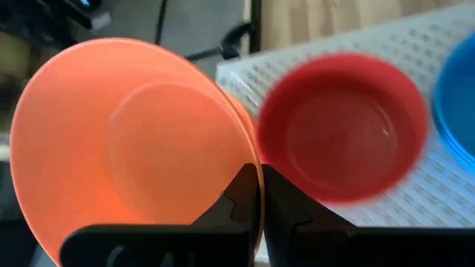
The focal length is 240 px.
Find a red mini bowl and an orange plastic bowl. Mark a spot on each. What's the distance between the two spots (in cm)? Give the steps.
Red mini bowl: pixel (344, 125), depth ≈ 22.1 cm
Orange plastic bowl: pixel (132, 142), depth ≈ 14.6 cm
Offset across the image ≈ 16.2 cm
Depth offset = 22.1 − 14.6 = 7.5 cm
Total distance = √(offset across the image² + depth offset²) = √(16.2² + 7.5²) = 17.9 cm
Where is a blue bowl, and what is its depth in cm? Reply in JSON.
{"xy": [454, 93], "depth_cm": 18.5}
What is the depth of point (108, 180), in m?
0.15
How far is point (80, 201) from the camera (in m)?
0.14
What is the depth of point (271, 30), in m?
0.50
